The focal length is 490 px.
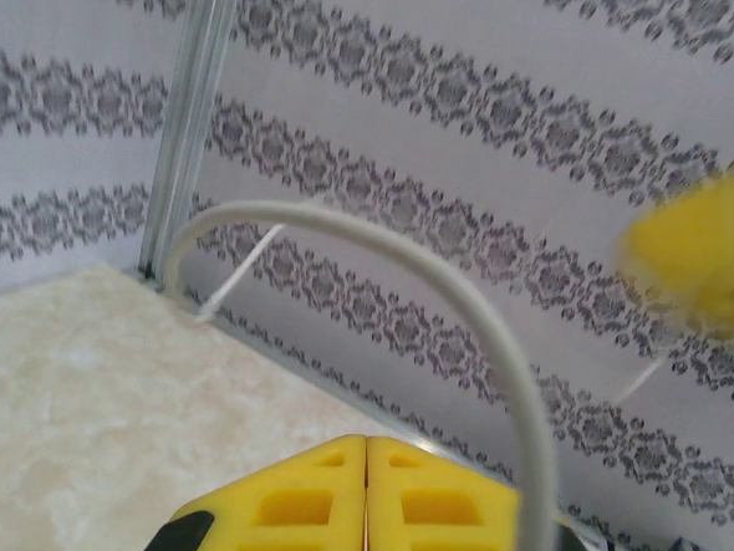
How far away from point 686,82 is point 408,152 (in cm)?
26.1

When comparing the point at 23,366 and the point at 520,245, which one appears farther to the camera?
the point at 520,245

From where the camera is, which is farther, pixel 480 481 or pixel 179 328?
pixel 179 328

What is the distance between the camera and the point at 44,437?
1.212 feet

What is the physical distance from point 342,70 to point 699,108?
347mm

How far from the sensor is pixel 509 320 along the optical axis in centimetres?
54.2

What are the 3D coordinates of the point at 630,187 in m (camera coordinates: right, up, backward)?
(0.252, 0.084, -0.468)

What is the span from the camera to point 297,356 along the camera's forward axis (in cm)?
65.6

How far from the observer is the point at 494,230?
0.524 meters

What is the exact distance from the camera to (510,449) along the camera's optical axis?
579 millimetres

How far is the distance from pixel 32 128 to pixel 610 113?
1.781 ft

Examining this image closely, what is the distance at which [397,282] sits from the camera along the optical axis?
0.580 m

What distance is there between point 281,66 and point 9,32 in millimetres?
258

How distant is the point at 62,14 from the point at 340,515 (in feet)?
1.735

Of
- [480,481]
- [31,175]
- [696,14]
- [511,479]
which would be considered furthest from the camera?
[511,479]

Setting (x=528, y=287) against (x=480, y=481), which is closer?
(x=480, y=481)

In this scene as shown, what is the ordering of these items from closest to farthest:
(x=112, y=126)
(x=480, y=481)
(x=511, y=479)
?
1. (x=480, y=481)
2. (x=112, y=126)
3. (x=511, y=479)

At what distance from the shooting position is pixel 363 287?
0.597 meters

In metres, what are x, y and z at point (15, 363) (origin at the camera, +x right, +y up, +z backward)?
(-0.309, -0.078, -0.422)

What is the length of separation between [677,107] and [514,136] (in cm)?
14.2

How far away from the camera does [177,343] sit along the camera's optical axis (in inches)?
20.78

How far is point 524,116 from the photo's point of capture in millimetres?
486

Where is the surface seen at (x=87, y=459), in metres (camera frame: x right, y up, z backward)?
(-0.213, -0.141, -0.366)
